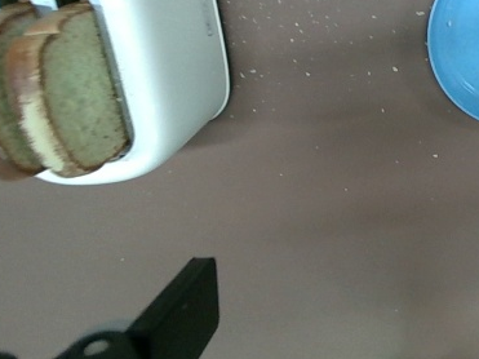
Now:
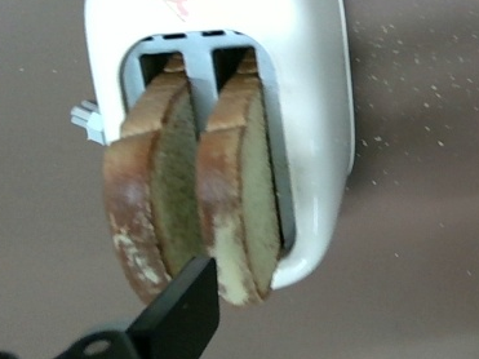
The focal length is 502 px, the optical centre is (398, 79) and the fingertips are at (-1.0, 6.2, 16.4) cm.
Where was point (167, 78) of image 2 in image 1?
[15, 5]
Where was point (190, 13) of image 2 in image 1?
out of view
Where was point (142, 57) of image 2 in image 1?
out of view
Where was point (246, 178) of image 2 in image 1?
[55, 72]
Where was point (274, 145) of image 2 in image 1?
[110, 59]
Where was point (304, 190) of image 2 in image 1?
[137, 95]
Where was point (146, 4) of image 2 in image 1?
out of view
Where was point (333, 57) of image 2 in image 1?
out of view
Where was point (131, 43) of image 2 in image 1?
out of view
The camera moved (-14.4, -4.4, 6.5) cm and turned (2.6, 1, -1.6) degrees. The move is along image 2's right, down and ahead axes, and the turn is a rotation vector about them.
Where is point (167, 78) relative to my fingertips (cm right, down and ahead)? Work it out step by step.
Match in image 1: (15, 5)
Lens distortion: small
With the camera's turn undone = (15, 5) rotated by (-2.6, -1, 1.6) degrees = (5, 16)
Parallax in x = 5 - 167 = -162 px
Pixels from centre = 5 - 398 = -393 px
Depth = (focal length × move right - pixels from centre × move ahead) / parallax = (502 × (-14.4) - (-393) × 6.5) / (-162) = (-7228.8 - (-2554.5)) / (-162) = -4674.3 / (-162) = 28.9 cm
Right of the camera = (x - centre x) × depth / focal length = (167 - 398) × 28.9 / 502 = -13.3 cm
Down from the camera = (y - centre y) × depth / focal length = (78 - 79) × 28.9 / 502 = -0.1 cm
Offset = (right, down, depth) - fingertips = (-13.3, -0.1, 28.9) - (-1.0, 6.2, 16.4) = (-12.3, -6.3, 12.5) cm
Would closing now pinch that exact spot? no
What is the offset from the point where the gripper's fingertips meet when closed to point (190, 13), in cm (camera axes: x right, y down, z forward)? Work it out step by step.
Match in image 1: out of view, so can't triangulate
Estimated depth ≈ 27.0 cm
Right of the camera = (x - centre x) × depth / focal length = (190 - 398) × 27.0 / 502 = -11.2 cm
Down from the camera = (y - centre y) × depth / focal length = (13 - 79) × 27.0 / 502 = -3.5 cm
Offset = (right, down, depth) - fingertips = (-11.2, -3.5, 27.0) - (-1.0, 6.2, 16.4) = (-10.2, -9.7, 10.6) cm
Would closing now pinch that exact spot? no
